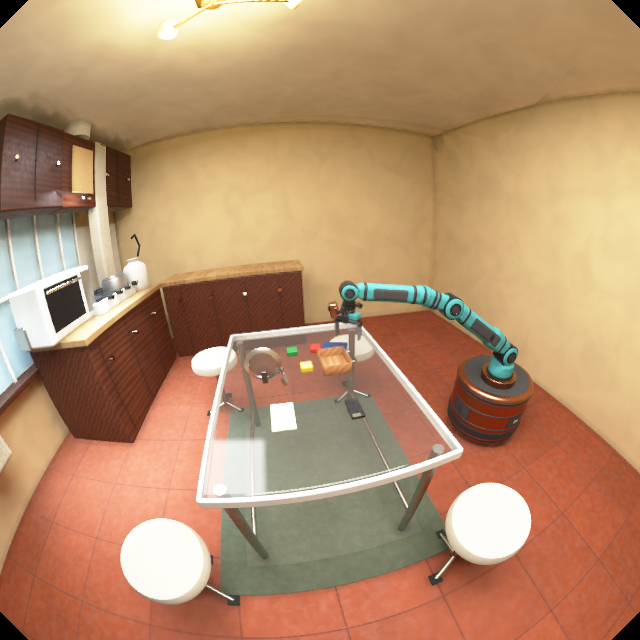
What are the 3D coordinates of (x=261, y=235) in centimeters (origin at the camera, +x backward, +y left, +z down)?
(-303.9, 71.9, -103.8)

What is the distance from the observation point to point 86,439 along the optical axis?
55.57 inches

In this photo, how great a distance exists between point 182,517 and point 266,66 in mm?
3068

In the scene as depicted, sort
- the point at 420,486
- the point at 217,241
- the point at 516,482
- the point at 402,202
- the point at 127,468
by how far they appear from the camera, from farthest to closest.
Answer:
the point at 402,202, the point at 217,241, the point at 127,468, the point at 516,482, the point at 420,486

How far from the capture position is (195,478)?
1.31 metres

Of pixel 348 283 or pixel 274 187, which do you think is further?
pixel 274 187

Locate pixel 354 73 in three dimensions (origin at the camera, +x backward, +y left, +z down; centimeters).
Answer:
(-144.2, -28.2, -201.3)

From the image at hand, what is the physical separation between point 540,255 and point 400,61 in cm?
204.4

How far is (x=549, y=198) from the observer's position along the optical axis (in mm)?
1496

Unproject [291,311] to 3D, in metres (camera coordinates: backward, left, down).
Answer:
(-2.844, 0.312, -0.093)

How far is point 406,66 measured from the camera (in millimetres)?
1247

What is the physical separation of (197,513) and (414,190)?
13.427 ft

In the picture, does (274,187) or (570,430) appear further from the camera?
(274,187)

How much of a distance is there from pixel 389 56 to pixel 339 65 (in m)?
0.40

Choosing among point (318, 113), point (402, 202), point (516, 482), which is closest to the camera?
point (516, 482)

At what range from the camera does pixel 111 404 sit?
1.34 metres

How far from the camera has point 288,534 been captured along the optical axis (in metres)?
1.00

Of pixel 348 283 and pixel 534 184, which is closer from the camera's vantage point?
pixel 348 283

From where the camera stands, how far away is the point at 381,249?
339.6 centimetres

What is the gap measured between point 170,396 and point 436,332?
3130 mm

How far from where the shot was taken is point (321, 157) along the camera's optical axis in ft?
9.20

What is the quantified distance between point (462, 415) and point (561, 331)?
51.69 inches

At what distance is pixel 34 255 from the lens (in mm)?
1168
